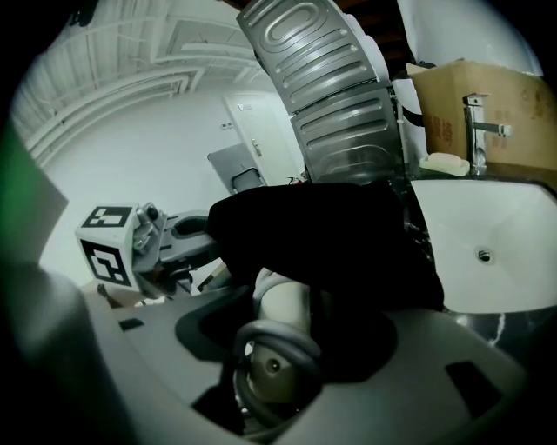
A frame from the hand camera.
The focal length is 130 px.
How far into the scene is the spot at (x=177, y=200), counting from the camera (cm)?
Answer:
134.5
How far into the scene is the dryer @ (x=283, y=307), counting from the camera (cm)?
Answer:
7.1
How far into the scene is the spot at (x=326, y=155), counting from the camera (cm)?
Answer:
64.7
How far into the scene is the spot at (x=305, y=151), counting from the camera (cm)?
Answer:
69.9
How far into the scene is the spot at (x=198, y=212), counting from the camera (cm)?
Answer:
17.5
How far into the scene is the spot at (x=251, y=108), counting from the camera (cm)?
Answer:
202.9
